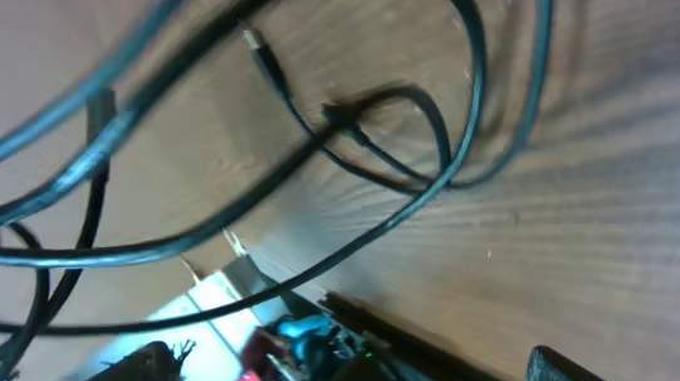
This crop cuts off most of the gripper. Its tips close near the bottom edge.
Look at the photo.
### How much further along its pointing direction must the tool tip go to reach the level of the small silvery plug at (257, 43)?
212 millimeters.

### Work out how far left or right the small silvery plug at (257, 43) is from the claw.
66 millimeters left.

